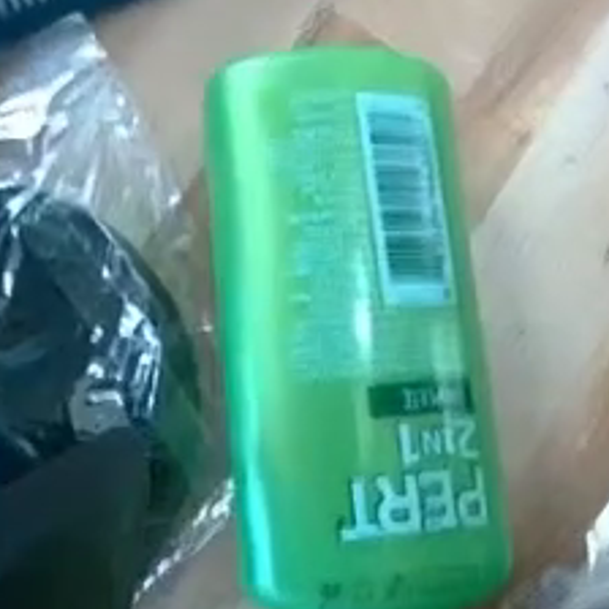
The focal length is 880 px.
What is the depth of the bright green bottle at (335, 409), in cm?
12.1
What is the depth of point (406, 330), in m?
0.118
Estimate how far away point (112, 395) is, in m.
0.127
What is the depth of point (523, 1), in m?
0.159
